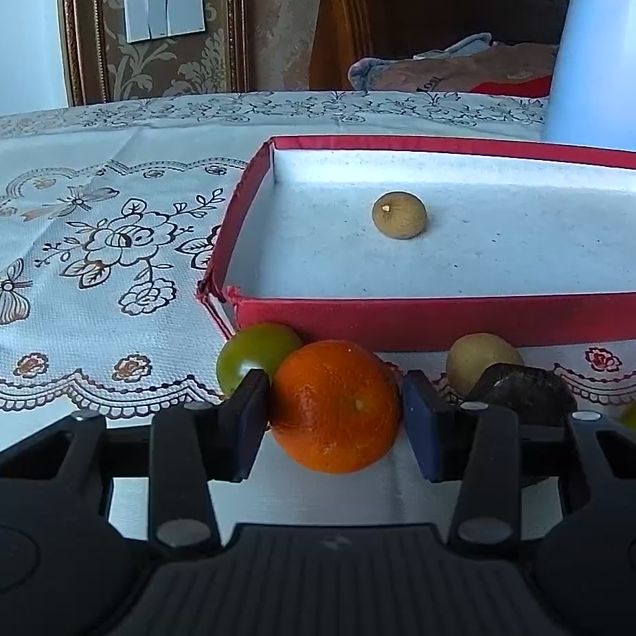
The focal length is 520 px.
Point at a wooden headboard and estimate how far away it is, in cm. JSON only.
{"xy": [410, 1], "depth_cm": 131.3}
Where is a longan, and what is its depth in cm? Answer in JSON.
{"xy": [400, 213], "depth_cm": 29.5}
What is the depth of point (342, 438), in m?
0.14
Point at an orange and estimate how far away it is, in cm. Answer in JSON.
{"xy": [338, 406], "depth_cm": 14.0}
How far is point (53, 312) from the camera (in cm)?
23.7
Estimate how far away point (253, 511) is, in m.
0.15
